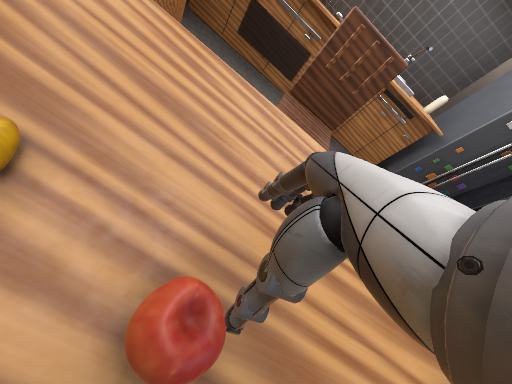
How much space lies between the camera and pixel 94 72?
13.32 inches

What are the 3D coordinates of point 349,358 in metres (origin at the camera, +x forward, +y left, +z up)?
(0.337, -0.162, -0.288)

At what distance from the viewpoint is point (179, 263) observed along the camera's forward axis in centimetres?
26.6

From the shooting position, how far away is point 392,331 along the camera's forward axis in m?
0.428

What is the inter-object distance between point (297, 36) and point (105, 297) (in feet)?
9.257

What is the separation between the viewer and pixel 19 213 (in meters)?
0.207

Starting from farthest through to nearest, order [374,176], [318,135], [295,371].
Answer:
[318,135]
[295,371]
[374,176]

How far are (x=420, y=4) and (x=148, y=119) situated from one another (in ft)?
10.754

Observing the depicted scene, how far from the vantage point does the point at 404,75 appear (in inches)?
100.81

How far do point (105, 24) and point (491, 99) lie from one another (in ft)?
11.682

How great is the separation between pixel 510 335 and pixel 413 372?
0.585m

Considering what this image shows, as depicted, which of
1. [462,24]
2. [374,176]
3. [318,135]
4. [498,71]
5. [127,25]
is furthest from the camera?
[498,71]

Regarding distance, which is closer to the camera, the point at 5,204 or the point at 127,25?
the point at 5,204

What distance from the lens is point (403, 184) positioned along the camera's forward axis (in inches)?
2.66

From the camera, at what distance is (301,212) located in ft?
0.295

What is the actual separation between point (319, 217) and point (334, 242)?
1.2 cm

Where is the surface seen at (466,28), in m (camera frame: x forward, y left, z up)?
(2.137, -2.304, 1.789)

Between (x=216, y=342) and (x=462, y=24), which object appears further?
(x=462, y=24)

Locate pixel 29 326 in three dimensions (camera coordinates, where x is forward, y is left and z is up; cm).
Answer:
(17.6, 20.4, -12.1)

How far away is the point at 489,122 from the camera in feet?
6.822

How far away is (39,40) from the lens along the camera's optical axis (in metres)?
0.312

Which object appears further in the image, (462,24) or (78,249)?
(462,24)

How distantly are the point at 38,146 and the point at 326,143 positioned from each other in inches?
57.76
